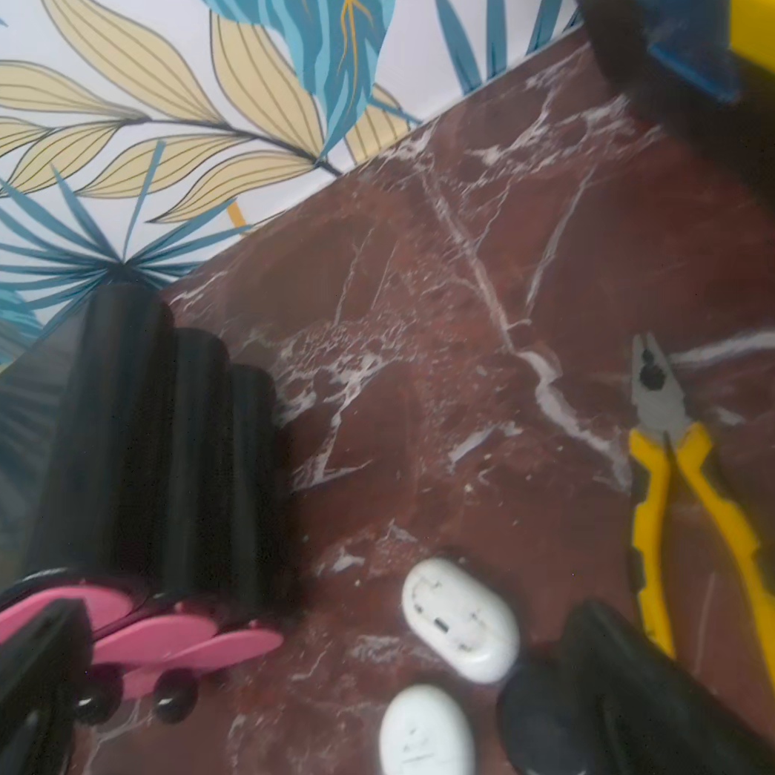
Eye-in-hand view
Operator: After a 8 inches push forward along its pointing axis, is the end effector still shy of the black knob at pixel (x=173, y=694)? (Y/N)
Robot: N
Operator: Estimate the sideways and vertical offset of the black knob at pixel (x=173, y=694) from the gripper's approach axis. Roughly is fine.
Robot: left: 0.10 metres and down: 0.26 metres
